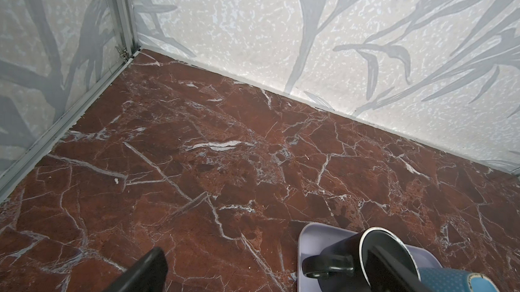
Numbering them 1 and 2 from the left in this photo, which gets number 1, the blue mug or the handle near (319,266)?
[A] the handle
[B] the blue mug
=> A
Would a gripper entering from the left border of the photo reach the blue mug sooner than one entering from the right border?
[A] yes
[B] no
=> B
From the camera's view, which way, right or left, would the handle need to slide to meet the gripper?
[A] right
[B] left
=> B
